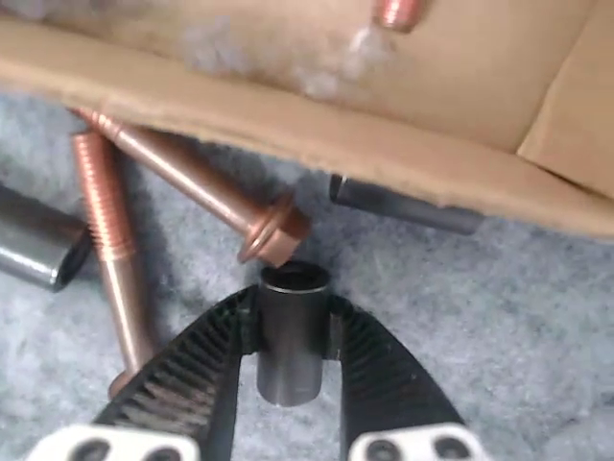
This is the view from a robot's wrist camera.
Euclidean the dark sleeve seen at (290,347)–the copper bolt seen at (183,177) (inches) = 1.9
the dark sleeve max extent (inches) = 1.5
the dark sleeve width estimate (inches) = 0.7
the copper bolt depth from viewpoint (inches) = 3.6
